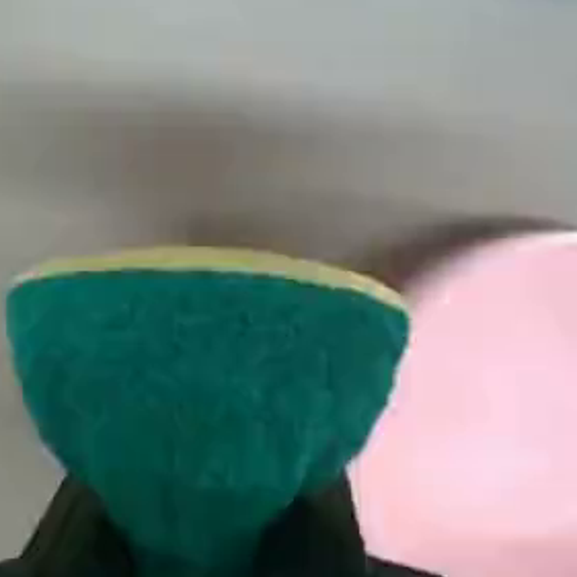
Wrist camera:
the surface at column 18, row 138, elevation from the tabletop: 0.0 inches.
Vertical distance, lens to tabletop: 10.3 inches.
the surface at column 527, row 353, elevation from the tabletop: 0.7 inches.
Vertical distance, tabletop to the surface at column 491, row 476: 0.8 inches.
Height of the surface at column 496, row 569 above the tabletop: 1.2 inches.
